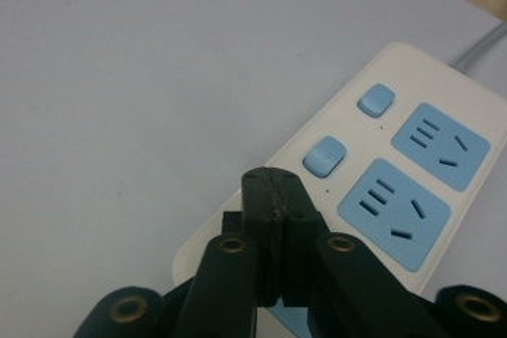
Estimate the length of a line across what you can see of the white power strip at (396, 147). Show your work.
True size ≈ 6.8 cm
Edges: (332, 98), (468, 204)
Apparent size = √((468 − 332)² + (204 − 98)²) = 172 px
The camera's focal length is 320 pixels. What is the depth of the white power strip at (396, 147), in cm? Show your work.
Depth = focal length × true size ÷ apparent size = 320 × 6.8 ÷ 172 = 12.7 cm
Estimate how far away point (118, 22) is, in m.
0.20
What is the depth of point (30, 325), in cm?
11.7
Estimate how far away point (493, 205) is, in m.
0.16
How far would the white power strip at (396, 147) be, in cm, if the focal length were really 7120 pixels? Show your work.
Depth = focal length × true size ÷ apparent size = 7120 × 6.8 ÷ 172 = 281.5 cm
